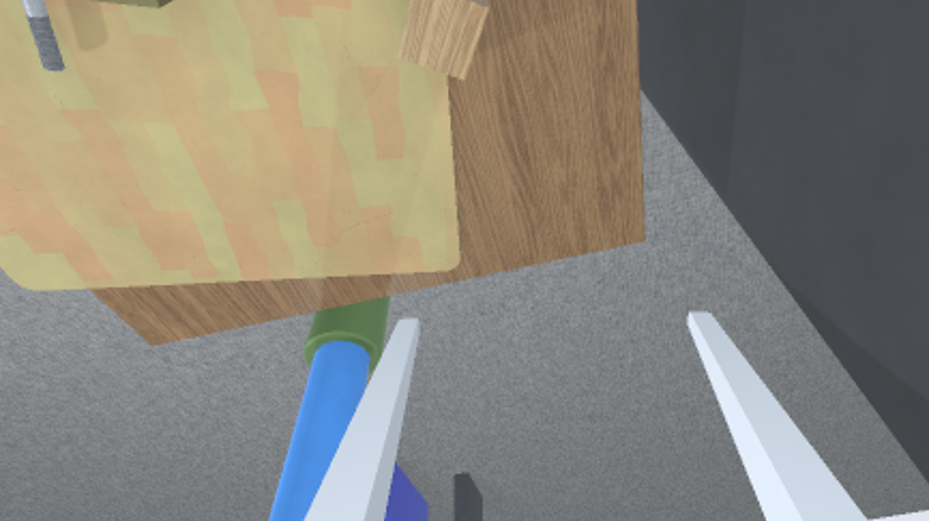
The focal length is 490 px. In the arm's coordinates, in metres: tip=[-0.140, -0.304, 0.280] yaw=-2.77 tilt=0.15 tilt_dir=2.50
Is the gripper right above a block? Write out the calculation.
Block: at (443, 24)
Spot straight below the gripper: (492, 23)
Gap right in the picture ≈ -0.036 m
Gap up in the picture ≈ 0.013 m
Picture right, in the arm's axes = (cos(yaw), sin(yaw)) = (cos(-2.77), sin(-2.77)) = (-0.932, -0.363)
Picture up, in the arm's axes = (-sin(yaw), cos(yaw)) = (0.363, -0.932)
Move = gap right * picture right + gap up * picture up = -0.036 * (-0.932, -0.363) + 0.013 * (0.363, -0.932) = (0.038, 0.001) m
Target = tip + move = (-0.140, -0.304) + (0.038, 0.001) = (-0.102, -0.303) m
Distance to move = sqrt(0.038^2 + 0.001^2) = 0.038 m
Lined up (within 0.02 m)? 0.038 >= 0.02, so no
